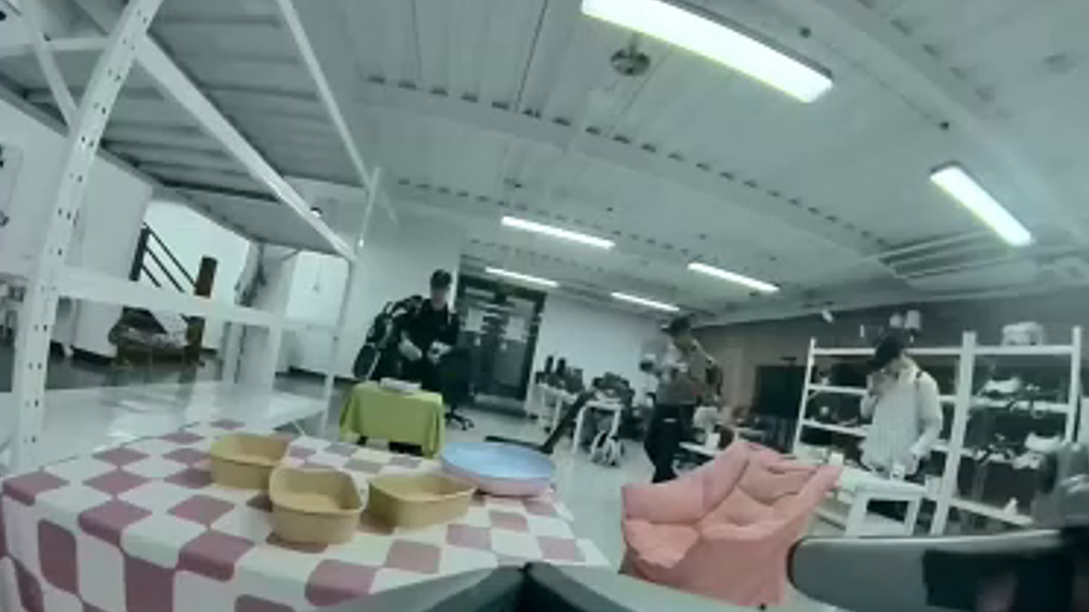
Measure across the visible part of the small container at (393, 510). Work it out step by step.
Actual size ≈ 15.4 cm
Edges: (369, 503), (472, 496)
Apparent size = √((472 − 369)² + (503 − 496)²) = 103 px
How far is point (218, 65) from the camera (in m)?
1.215
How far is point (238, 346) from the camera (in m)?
2.286
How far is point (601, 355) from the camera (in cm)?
536.1
